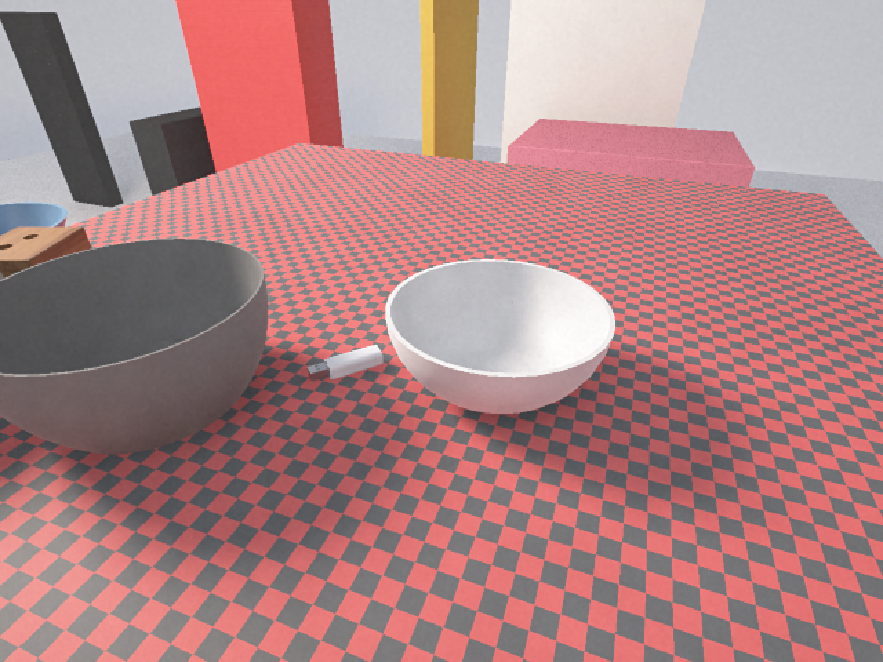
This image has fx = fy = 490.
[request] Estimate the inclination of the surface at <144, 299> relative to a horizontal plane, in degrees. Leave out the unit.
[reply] 71
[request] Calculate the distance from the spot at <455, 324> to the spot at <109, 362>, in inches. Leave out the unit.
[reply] 9
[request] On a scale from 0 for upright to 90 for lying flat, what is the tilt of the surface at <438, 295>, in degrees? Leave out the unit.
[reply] 21
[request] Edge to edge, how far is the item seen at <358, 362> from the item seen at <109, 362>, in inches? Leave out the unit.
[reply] 1
